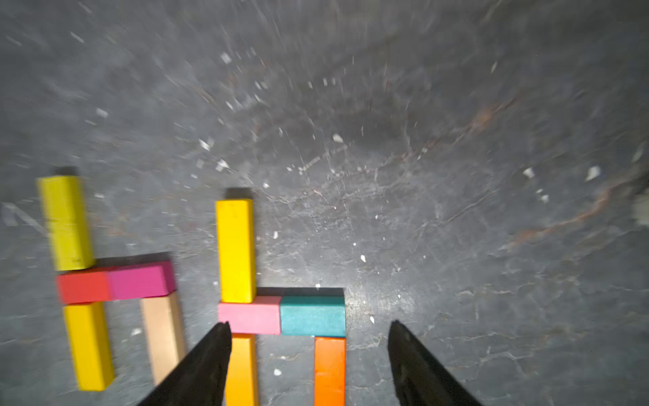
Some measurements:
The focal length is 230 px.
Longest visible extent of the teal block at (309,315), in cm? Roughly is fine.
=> 6 centimeters or so.
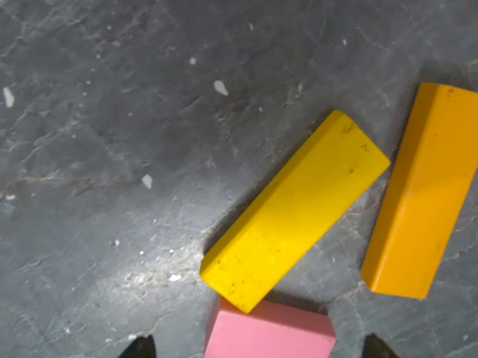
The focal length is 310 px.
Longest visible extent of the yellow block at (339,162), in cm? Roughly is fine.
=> 9 centimeters or so.
